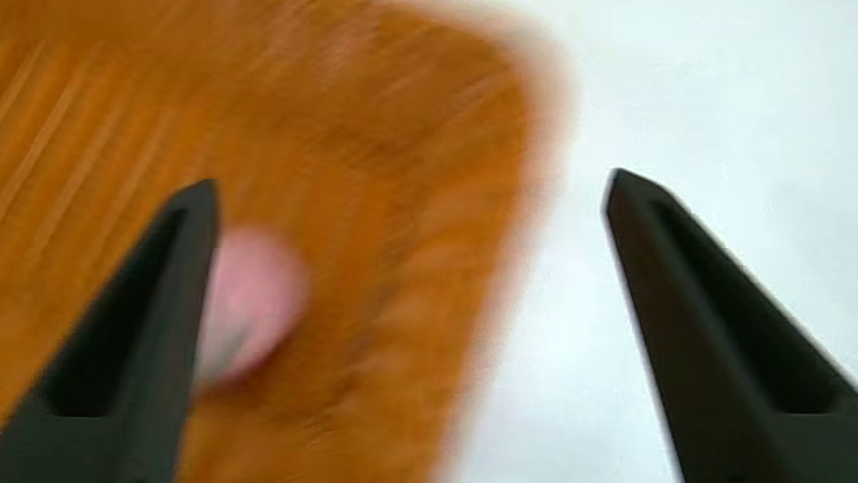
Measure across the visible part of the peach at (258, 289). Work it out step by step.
Physical size ≈ 6.8 cm
Edges: (242, 376), (268, 235)
Size in pixels = √((268 − 242)² + (376 − 235)²) = 143 px
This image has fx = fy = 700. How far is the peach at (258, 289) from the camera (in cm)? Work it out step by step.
Distance from the camera = focal length × physical size / size in pixels = 700 × 6.8 / 143 = 33.3 cm
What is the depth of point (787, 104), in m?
0.357
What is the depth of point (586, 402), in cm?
32.9
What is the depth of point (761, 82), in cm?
36.0
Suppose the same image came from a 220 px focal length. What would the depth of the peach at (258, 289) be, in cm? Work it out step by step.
Distance from the camera = focal length × physical size / size in pixels = 220 × 6.8 / 143 = 10.5 cm
